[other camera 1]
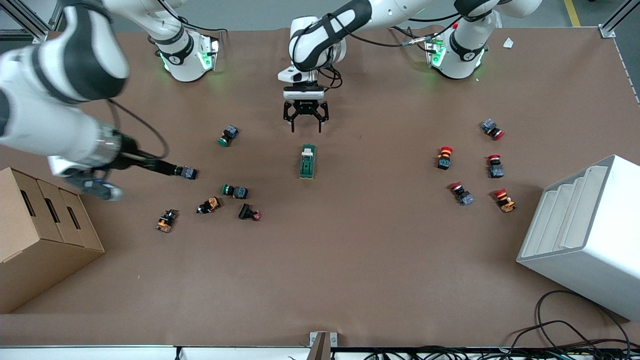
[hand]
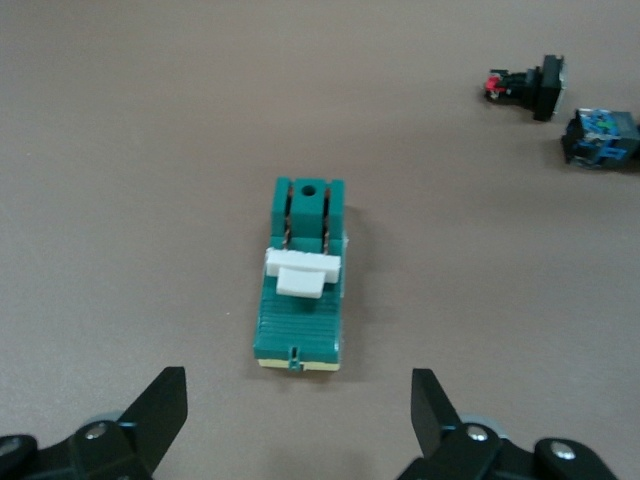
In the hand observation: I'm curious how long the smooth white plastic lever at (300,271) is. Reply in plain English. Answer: Lengthwise, the smooth white plastic lever at (300,271) comes in at around 38 millimetres.
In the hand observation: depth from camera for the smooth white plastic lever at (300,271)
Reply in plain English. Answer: From where the picture was taken, the smooth white plastic lever at (300,271) is about 195 millimetres away.
